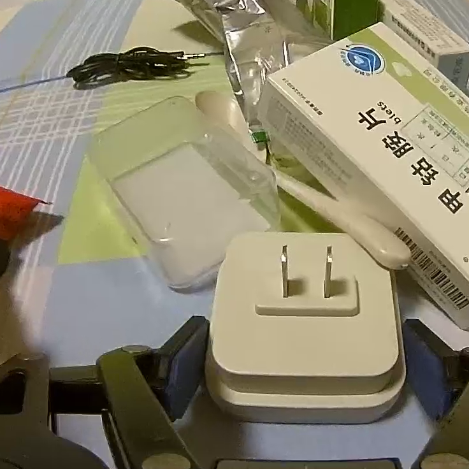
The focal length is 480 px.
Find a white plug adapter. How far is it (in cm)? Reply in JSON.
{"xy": [304, 345], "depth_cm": 12.5}
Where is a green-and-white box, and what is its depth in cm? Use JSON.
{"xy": [364, 111], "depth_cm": 17.9}
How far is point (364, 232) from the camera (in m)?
0.164
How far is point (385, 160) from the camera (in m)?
0.170
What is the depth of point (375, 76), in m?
0.189
